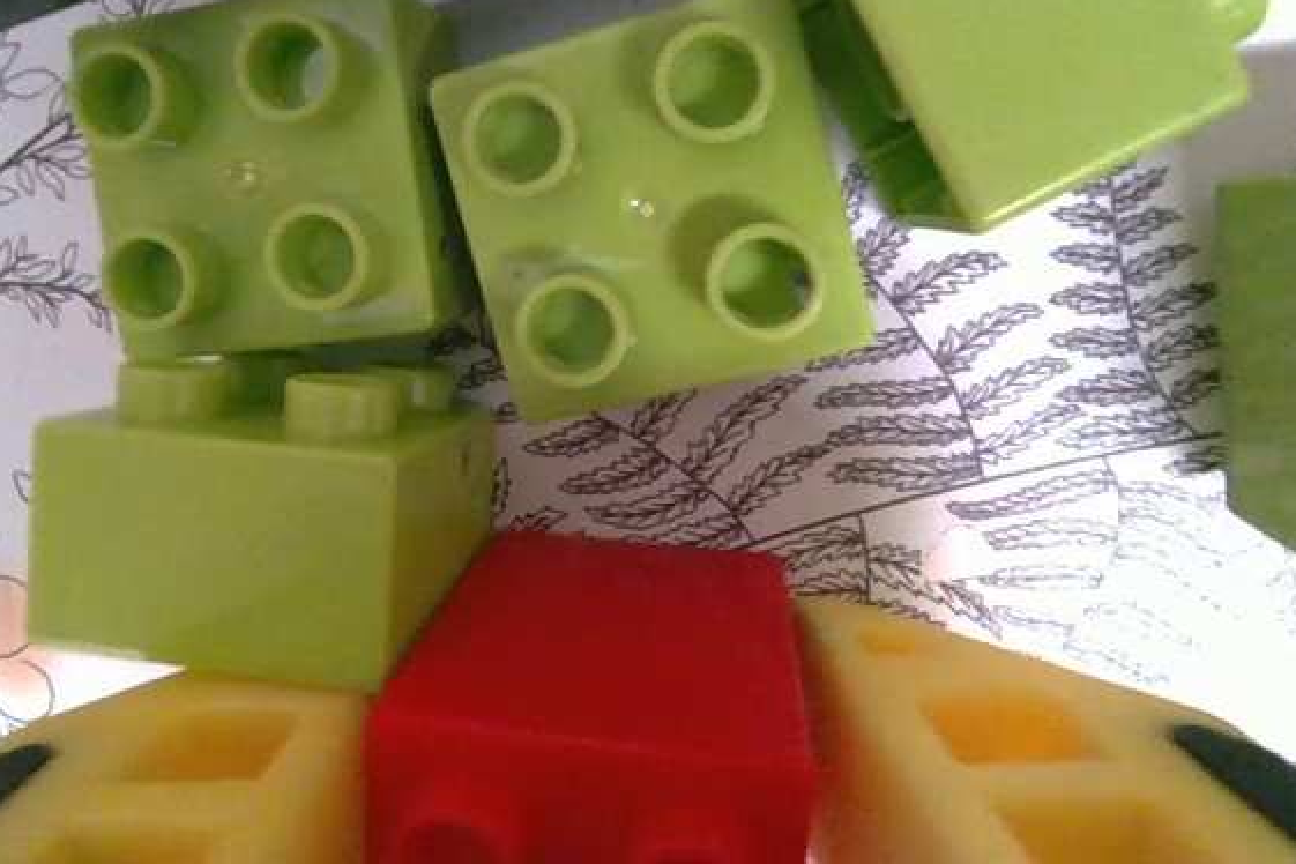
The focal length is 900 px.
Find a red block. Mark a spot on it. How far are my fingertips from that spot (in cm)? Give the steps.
Where the fingertips would meet: at (607, 640), depth ~ 9.4 cm
Red block: at (594, 708), depth ~ 6.7 cm
Ahead = object depth - fingertip depth = 6.7 - 9.4 = -2.7 cm
Right of the fingertips ~ -0.1 cm
Down from the fingertips ~ -0.5 cm
Distance = sqrt(ahead**2 + right**2 + down**2) = sqrt((-2.7)**2 + (-0.1)**2 + (-0.5)**2) = 2.7 cm
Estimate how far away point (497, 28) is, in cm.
9.5
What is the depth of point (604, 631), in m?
0.078
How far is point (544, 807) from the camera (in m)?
0.064
